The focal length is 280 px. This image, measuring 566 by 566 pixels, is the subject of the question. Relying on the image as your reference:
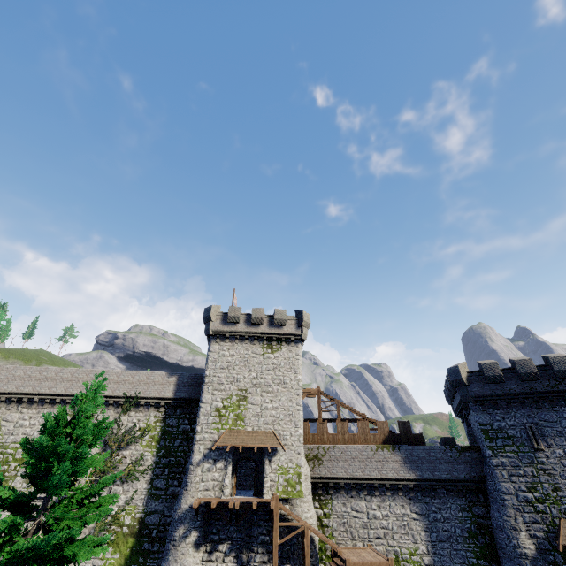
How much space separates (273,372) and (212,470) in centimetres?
976

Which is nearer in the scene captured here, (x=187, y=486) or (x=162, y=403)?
(x=187, y=486)

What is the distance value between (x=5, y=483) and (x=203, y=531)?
17.9m

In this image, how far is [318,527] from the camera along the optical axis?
2467 centimetres

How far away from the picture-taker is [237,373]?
28.5 metres

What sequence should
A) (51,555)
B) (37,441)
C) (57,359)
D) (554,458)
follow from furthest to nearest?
(57,359) → (554,458) → (37,441) → (51,555)

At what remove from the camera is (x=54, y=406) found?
2767 centimetres

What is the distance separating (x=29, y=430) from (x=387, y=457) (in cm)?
3356

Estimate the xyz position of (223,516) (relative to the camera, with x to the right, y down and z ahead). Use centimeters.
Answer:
(-479, 1871, 2272)

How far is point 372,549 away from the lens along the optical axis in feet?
71.6

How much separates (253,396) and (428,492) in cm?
1747

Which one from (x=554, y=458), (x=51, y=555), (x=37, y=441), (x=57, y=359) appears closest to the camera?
(x=51, y=555)

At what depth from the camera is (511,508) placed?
854 inches

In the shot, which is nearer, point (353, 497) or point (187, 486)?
point (187, 486)

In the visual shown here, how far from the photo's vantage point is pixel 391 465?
2583 cm

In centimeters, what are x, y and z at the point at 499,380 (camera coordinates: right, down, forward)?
(1929, 872, 2525)

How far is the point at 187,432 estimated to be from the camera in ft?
91.5

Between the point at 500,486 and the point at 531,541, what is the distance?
130 inches

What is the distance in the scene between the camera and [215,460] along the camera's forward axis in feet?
80.1

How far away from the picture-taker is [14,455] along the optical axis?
25.4 meters

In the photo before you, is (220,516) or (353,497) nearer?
(220,516)

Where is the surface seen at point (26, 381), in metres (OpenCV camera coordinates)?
(-25.57, 9.85, 28.27)

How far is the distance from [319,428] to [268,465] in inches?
265
